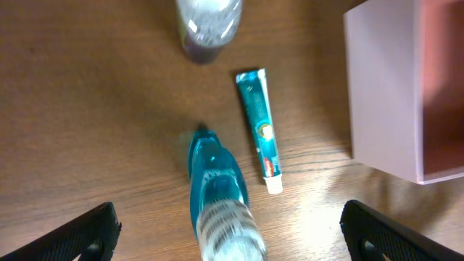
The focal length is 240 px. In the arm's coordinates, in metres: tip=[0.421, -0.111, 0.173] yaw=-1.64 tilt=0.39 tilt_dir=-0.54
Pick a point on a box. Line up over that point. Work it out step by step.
Box: at (404, 32)
Spot straight below the gripper: (216, 178)
Offset right in the picture ≈ 0.177 m
Offset up in the picture ≈ 0.111 m
Picture right, in the arm's axes = (cos(yaw), sin(yaw)) = (cos(-1.64), sin(-1.64)) = (-0.069, -0.998)
Picture up, in the arm's axes = (-sin(yaw), cos(yaw)) = (0.998, -0.069)
Move = offset right × picture right + offset up × picture up = 0.177 × (-0.069, -0.998) + 0.111 × (0.998, -0.069) = (0.099, -0.184) m
New position = tip + move = (0.421, -0.111) + (0.099, -0.184) = (0.520, -0.295) m
Distance to move = √(0.099² + (-0.184)²) = 0.209 m
Lined up before moving (within 0.02 m)? 0.209 ≥ 0.02, so no
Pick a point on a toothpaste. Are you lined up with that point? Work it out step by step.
Toothpaste: at (250, 80)
Spot straight below the gripper: (216, 178)
Offset right in the picture ≈ 0.053 m
Offset up in the picture ≈ 0.073 m
Picture right, in the arm's axes = (cos(yaw), sin(yaw)) = (cos(-1.64), sin(-1.64)) = (-0.069, -0.998)
Picture up, in the arm's axes = (-sin(yaw), cos(yaw)) = (0.998, -0.069)
Move = offset right × picture right + offset up × picture up = 0.053 × (-0.069, -0.998) + 0.073 × (0.998, -0.069) = (0.069, -0.058) m
New position = tip + move = (0.421, -0.111) + (0.069, -0.058) = (0.490, -0.169) m
Distance to move = √(0.069² + (-0.058)²) = 0.090 m
Lined up (within 0.02 m)? 0.090 ≥ 0.02, so no
